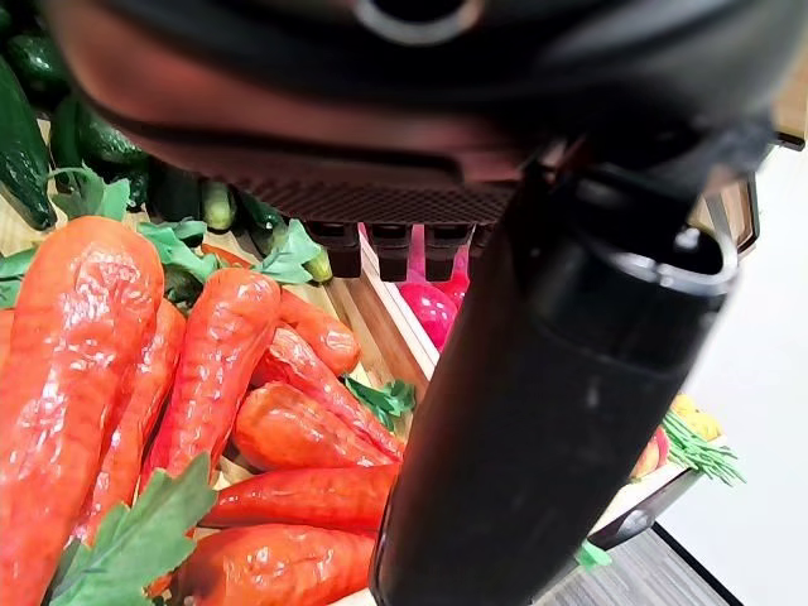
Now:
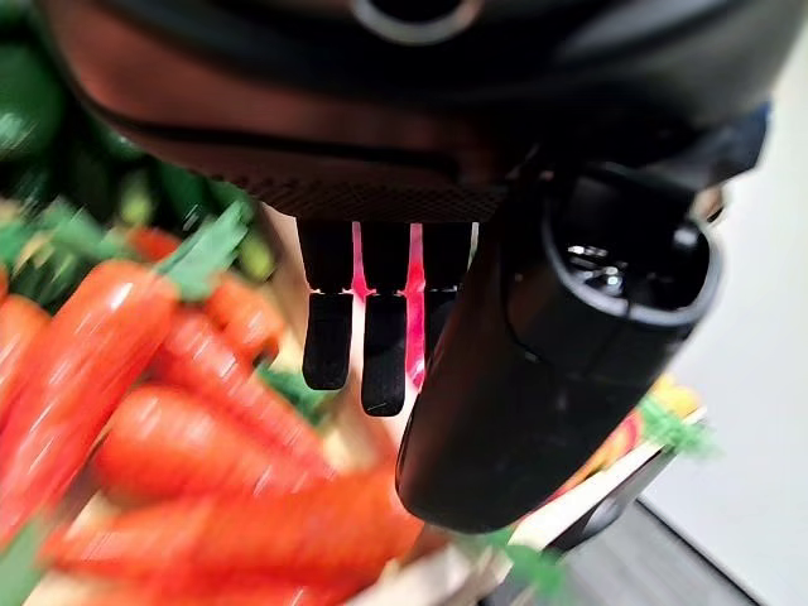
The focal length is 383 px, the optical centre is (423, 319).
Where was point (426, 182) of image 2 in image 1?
on the gripper
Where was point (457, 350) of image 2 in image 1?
on the gripper
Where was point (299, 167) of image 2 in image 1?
on the gripper
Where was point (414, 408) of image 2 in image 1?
on the gripper
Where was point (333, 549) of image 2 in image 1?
hidden
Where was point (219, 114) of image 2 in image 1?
on the gripper
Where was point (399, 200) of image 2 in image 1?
on the gripper
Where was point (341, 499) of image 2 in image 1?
hidden
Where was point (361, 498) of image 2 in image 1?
hidden
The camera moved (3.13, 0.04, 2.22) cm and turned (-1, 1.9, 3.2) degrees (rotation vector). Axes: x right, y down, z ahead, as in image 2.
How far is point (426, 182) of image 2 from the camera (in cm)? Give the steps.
Match in image 1: it moves with the camera, so can't triangulate
Estimated depth: about 6.1 cm
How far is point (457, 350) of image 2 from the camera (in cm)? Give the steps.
Match in image 1: it moves with the camera, so can't triangulate
Estimated depth: about 6.1 cm
